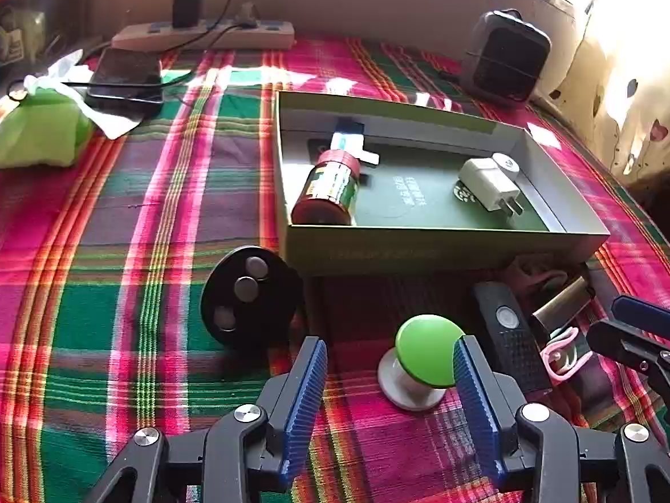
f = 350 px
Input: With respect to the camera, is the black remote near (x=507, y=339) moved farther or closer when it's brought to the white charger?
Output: Farther.
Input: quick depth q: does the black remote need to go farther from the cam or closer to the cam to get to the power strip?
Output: Farther.
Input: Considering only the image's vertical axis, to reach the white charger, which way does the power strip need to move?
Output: Down.
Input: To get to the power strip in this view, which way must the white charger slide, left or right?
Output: Left.
